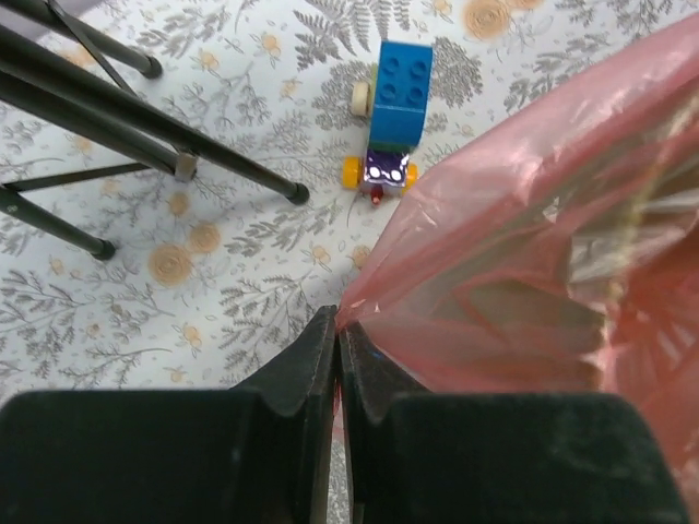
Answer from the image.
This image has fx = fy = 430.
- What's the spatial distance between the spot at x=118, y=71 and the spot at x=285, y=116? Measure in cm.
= 16.1
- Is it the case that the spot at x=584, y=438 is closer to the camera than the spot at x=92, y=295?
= yes
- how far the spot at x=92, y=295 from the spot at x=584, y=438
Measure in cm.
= 43.9
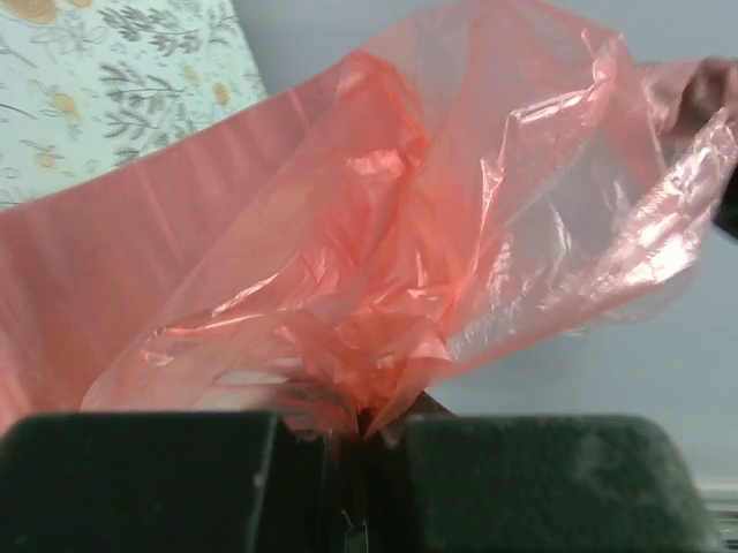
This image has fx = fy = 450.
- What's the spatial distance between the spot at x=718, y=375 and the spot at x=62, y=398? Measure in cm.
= 69.3
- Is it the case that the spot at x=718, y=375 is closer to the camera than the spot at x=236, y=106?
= no
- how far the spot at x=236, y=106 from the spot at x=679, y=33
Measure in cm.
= 42.8
